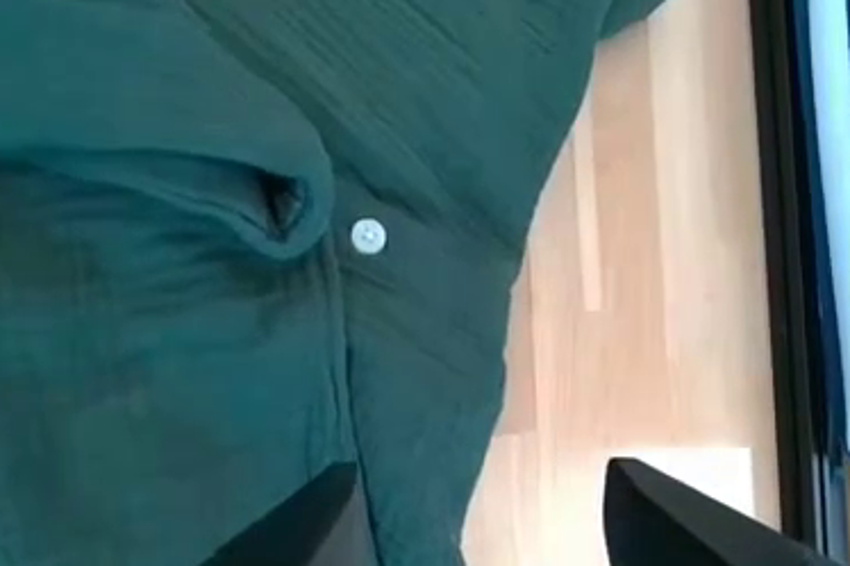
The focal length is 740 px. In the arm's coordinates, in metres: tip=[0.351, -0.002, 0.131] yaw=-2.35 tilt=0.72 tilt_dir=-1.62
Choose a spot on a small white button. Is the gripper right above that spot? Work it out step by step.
Small white button: at (369, 235)
Where the gripper would land: (198, 480)
Gap right in the picture ≈ 0.056 m
Gap up in the picture ≈ 0.085 m
Picture right, in the arm's axes = (cos(yaw), sin(yaw)) = (cos(-2.35), sin(-2.35)) = (-0.703, -0.711)
Picture up, in the arm's axes = (-sin(yaw), cos(yaw)) = (0.711, -0.703)
Move = gap right × picture right + gap up × picture up = 0.056 × (-0.703, -0.711) + 0.085 × (0.711, -0.703) = (0.021, -0.100) m
New position = tip + move = (0.351, -0.002) + (0.021, -0.100) = (0.372, -0.102) m
Length of the move = √(0.021² + (-0.100)²) = 0.102 m
Lined up (within 0.02 m)? 0.102 ≥ 0.02, so no
